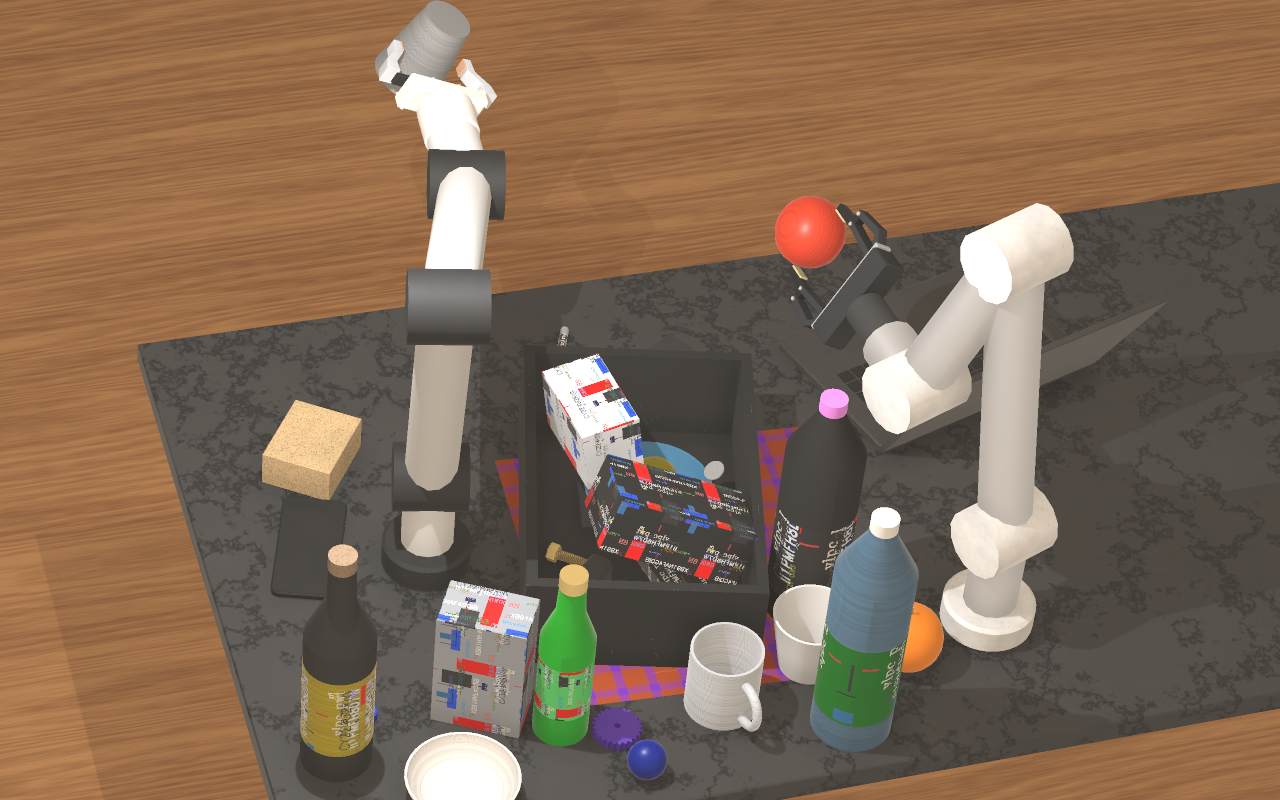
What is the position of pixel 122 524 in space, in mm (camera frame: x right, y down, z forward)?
(-726, 175, 5219)

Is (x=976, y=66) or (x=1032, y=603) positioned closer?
(x=1032, y=603)

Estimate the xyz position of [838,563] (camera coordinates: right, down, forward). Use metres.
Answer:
(0.205, 0.169, 3.849)

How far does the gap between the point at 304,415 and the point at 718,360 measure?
0.475m

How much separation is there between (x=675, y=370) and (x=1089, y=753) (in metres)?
1.106

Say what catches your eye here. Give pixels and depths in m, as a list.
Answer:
- bottle [565, 664]: 3.867 m
- cup [800, 630]: 4.079 m

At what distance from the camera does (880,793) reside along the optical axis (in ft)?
16.290

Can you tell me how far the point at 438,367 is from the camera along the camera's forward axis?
3.774 metres

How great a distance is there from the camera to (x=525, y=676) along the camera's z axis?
390.4cm

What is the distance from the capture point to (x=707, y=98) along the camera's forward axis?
6.023 metres

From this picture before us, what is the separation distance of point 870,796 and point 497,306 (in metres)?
0.944

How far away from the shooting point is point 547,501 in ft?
13.836

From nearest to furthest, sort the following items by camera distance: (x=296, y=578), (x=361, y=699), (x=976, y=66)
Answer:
(x=361, y=699) < (x=296, y=578) < (x=976, y=66)

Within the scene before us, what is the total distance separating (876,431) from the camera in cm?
433.2

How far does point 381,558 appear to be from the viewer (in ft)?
13.532

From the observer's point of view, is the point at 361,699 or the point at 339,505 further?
the point at 339,505

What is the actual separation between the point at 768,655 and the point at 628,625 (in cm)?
17.3

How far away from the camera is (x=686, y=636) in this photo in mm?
4017
